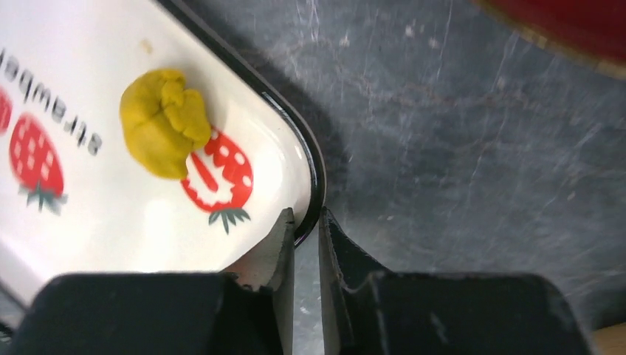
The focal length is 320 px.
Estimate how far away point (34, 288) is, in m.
0.26
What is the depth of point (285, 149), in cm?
15.2
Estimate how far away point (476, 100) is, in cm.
12.7
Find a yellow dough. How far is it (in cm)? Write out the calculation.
Location: (166, 126)
Opposite edges: (149, 72), (180, 178)
Apparent size = √((180 − 149)² + (178 − 72)²) = 110 px
Actual size ≈ 5.0 cm
Distance from the camera = focal length × actual size / apparent size = 320 × 5.0 / 110 = 14.5 cm
